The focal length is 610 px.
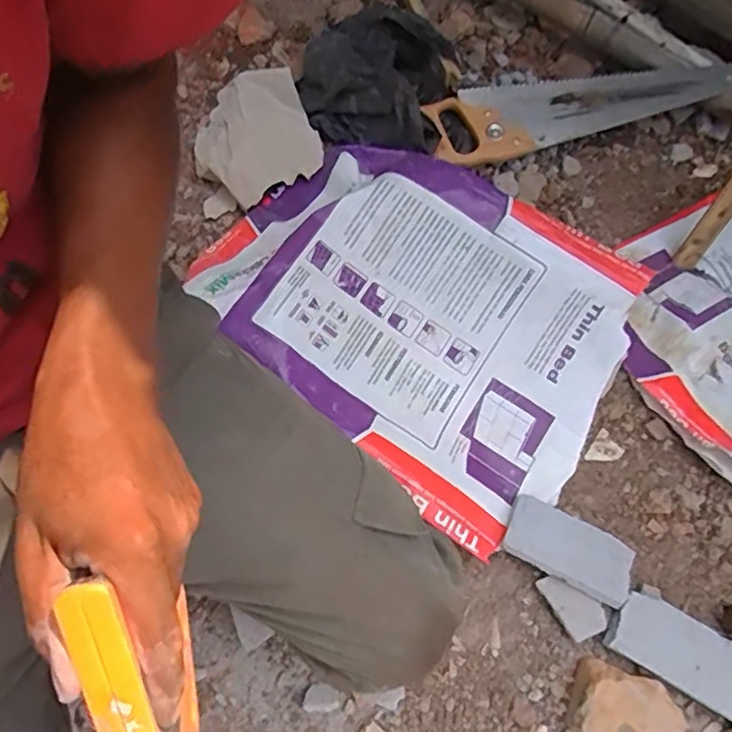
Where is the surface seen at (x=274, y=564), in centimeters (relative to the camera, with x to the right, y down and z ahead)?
(-6.7, 14.5, 44.8)

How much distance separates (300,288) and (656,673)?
1.911ft

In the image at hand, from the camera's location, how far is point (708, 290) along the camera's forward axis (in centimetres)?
84.3

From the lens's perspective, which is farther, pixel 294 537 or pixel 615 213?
pixel 615 213

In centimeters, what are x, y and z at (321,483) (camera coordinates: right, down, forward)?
(-3.4, 8.9, 46.4)

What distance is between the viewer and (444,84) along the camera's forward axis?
89.5 cm

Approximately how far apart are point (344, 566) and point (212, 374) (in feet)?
0.576

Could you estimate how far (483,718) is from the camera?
0.683 m

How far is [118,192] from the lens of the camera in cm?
34.6

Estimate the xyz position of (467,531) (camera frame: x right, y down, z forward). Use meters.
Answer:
(0.115, 0.188, 0.698)

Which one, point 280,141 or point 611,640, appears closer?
point 611,640

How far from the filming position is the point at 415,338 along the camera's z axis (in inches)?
30.58

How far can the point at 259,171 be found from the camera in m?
0.830

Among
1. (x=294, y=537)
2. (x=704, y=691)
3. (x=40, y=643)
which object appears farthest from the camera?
(x=704, y=691)

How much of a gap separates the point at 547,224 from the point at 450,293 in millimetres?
148

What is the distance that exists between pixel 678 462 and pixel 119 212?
71.6 cm

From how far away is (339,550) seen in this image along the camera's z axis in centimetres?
46.0

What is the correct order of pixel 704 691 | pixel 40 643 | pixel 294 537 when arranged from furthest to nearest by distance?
pixel 704 691 → pixel 294 537 → pixel 40 643

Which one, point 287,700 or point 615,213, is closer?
point 287,700

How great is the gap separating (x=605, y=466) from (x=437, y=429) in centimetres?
22.1

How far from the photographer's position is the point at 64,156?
33.5 cm

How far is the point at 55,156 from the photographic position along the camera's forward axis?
34.0 cm

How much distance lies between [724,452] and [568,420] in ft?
0.619
